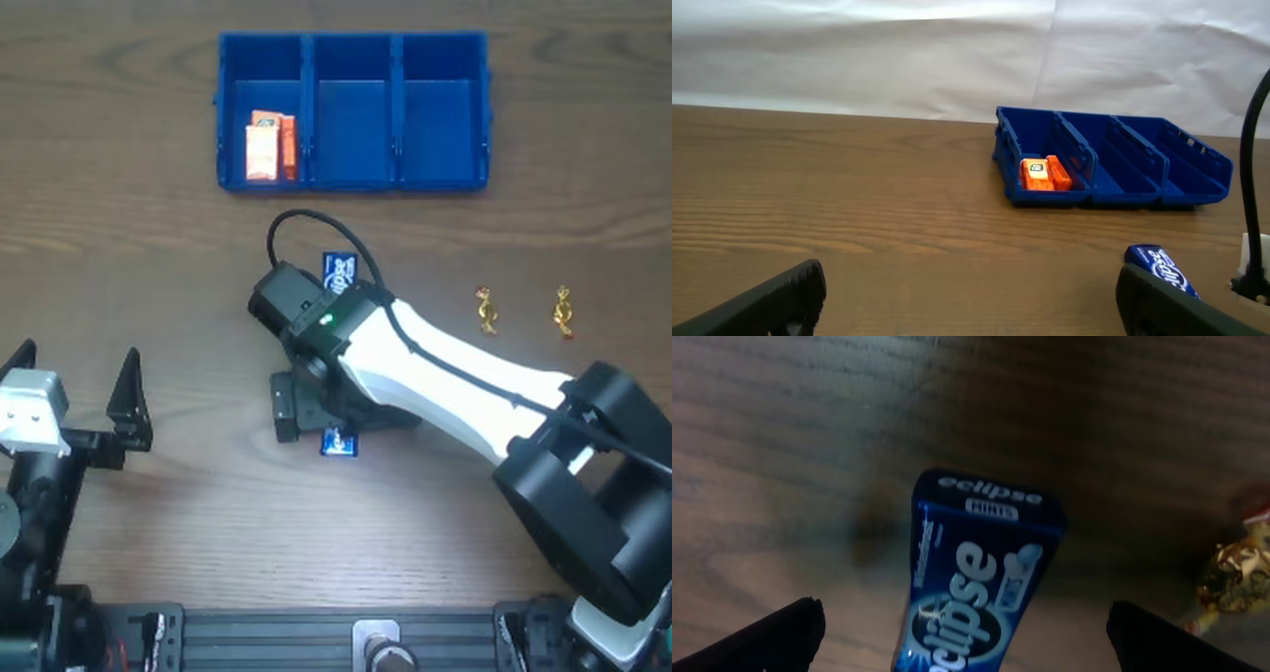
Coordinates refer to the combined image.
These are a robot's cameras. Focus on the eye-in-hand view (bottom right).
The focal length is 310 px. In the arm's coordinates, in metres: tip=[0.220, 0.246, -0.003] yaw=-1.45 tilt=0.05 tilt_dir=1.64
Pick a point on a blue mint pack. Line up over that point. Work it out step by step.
Blue mint pack: pixel (980, 588)
Spot straight below the gripper: (970, 601)
Error right in the image: about 0.003 m
Error up in the image: about 0.017 m
Image right, in the arm's axes = (cos(yaw), sin(yaw)) = (cos(-1.45), sin(-1.45)) = (0.121, -0.993)
Image up, in the arm's axes = (-sin(yaw), cos(yaw)) = (0.993, 0.121)
Move = error right * image right + error up * image up = 0.003 * (0.121, -0.993) + 0.017 * (0.993, 0.121) = (0.017, -0.001) m
Target = tip + move = (0.220, 0.246) + (0.017, -0.001) = (0.237, 0.245) m
Distance to move = sqrt(0.017^2 + (-0.001)^2) = 0.017 m
Lined up to begin with (within 0.02 m)? 0.017 < 0.02, so yes
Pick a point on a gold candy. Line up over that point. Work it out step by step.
Gold candy: pixel (1232, 573)
Spot straight below the gripper: (970, 601)
Error right in the image: about 0.075 m
Error up in the image: about 0.017 m
Image right, in the arm's axes = (cos(yaw), sin(yaw)) = (cos(-1.45), sin(-1.45)) = (0.121, -0.993)
Image up, in the arm's axes = (-sin(yaw), cos(yaw)) = (0.993, 0.121)
Move = error right * image right + error up * image up = 0.075 * (0.121, -0.993) + 0.017 * (0.993, 0.121) = (0.026, -0.072) m
Target = tip + move = (0.220, 0.246) + (0.026, -0.072) = (0.246, 0.174) m
Distance to move = sqrt(0.026^2 + (-0.072)^2) = 0.077 m
Lined up to begin with (within 0.02 m)? 0.077 >= 0.02, so no
